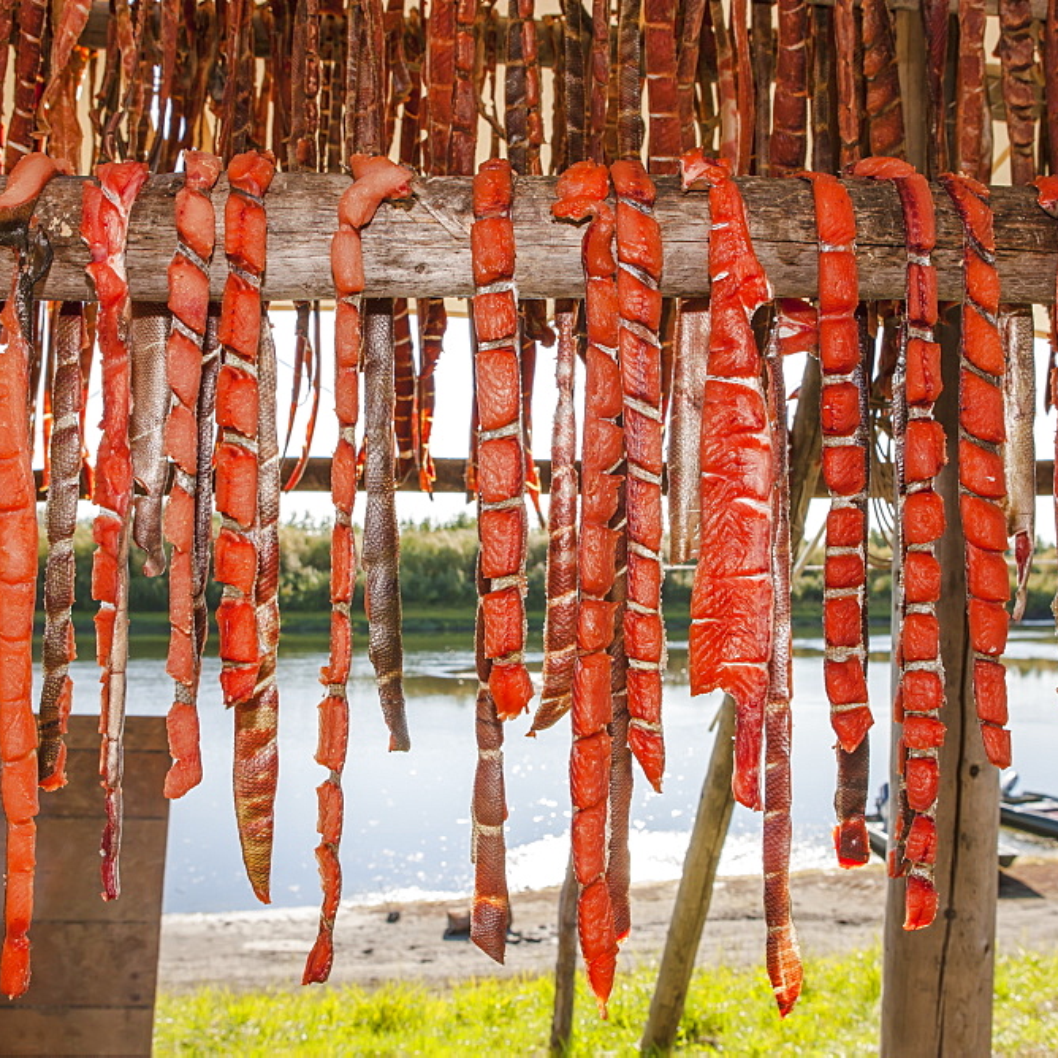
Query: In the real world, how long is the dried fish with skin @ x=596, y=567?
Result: around 0.776 metres
